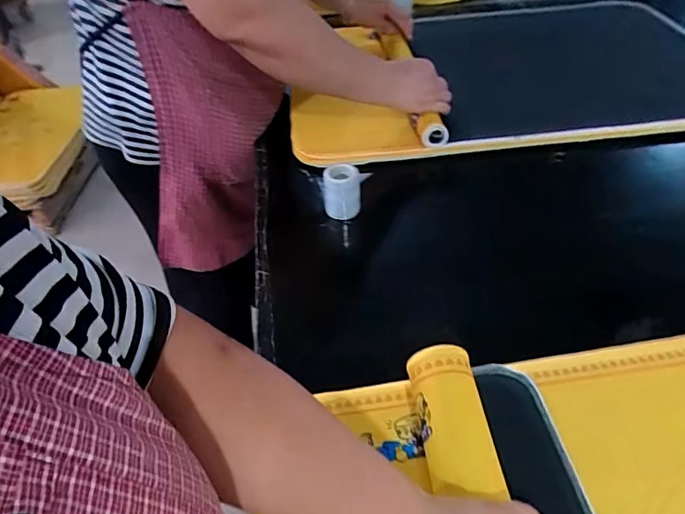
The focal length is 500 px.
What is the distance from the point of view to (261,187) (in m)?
0.731

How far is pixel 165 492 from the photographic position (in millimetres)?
214

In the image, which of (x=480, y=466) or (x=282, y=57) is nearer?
(x=480, y=466)

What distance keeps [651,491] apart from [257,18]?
2.148 ft

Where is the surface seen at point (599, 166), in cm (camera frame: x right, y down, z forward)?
(39.1, -13.7, 75.5)

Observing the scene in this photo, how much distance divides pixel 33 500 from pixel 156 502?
5.3 cm

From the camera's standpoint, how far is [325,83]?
2.411 ft

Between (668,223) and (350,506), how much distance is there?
2.048 ft

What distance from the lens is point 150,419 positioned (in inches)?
9.41

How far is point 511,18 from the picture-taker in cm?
116.5

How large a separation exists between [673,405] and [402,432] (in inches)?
9.96

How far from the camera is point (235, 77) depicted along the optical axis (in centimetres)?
74.6

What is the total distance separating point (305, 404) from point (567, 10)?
3.522 feet

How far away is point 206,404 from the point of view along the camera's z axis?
0.308m

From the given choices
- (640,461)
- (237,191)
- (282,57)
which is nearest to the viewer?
(640,461)

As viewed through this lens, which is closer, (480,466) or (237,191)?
(480,466)

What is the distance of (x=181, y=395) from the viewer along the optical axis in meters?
0.308

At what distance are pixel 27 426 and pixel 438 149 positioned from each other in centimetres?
68.8

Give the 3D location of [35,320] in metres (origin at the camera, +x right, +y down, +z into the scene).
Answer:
(-0.131, 0.027, 0.212)

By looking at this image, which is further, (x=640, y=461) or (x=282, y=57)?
(x=282, y=57)

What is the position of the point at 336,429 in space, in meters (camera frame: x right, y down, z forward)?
(-0.004, 0.116, 0.333)

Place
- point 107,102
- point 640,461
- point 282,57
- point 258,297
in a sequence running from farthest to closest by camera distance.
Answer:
point 107,102 > point 282,57 > point 258,297 > point 640,461

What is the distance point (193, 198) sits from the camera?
0.888 meters
